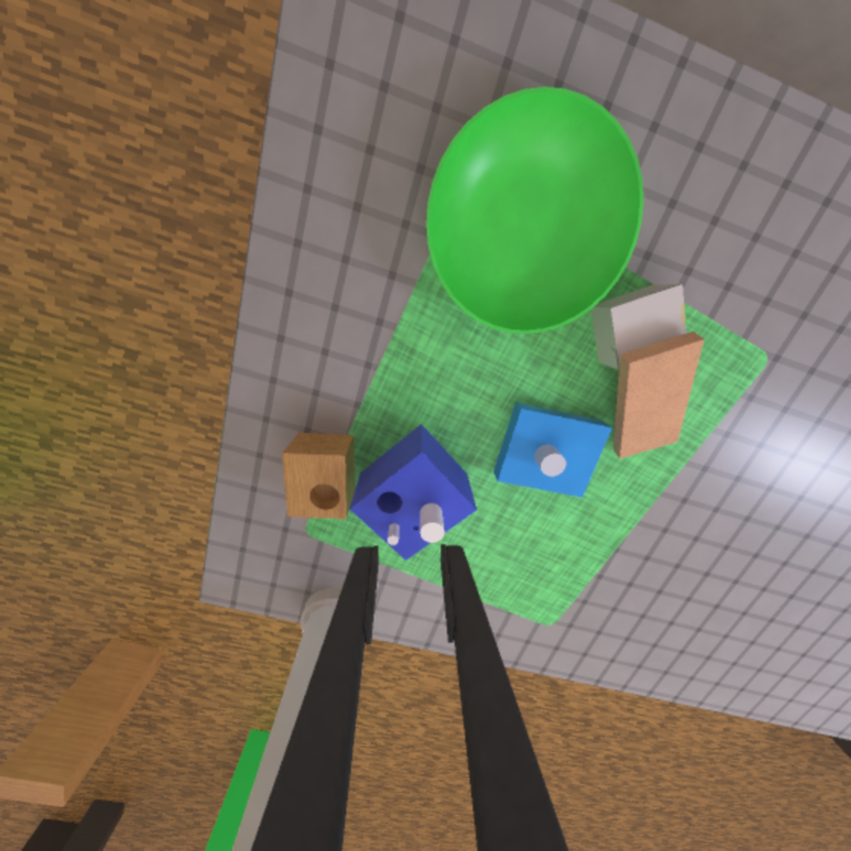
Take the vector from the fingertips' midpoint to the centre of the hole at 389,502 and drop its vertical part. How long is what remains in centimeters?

10.3 centimeters

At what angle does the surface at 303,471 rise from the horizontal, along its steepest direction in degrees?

0°

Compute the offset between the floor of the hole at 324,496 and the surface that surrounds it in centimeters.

1.8 centimeters

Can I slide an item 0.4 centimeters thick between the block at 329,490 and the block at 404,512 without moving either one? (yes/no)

Yes

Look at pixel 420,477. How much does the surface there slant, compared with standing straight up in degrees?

90°

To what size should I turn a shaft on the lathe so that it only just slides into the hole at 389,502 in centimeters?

2.4 centimeters

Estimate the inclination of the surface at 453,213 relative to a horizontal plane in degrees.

36°

